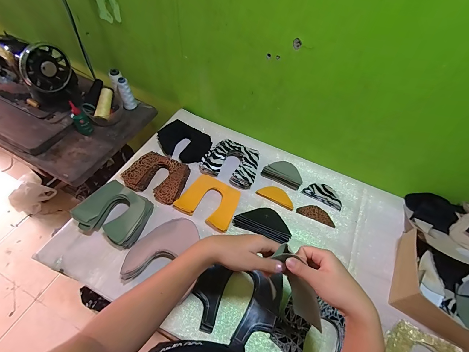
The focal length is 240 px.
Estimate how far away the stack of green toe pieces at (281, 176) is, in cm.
71.7
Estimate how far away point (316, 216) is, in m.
0.671
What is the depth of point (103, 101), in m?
0.783
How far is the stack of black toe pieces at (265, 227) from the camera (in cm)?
63.1
